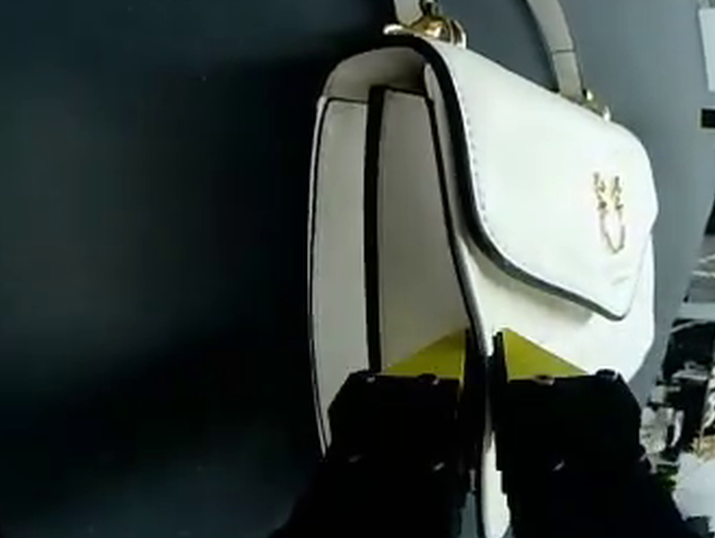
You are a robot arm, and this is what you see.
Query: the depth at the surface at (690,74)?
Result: 76.7 cm
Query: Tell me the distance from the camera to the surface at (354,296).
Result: 13.8 cm
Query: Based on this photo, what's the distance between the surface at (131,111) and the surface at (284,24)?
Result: 5.7 cm
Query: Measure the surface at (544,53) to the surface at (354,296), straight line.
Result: 20.9 cm
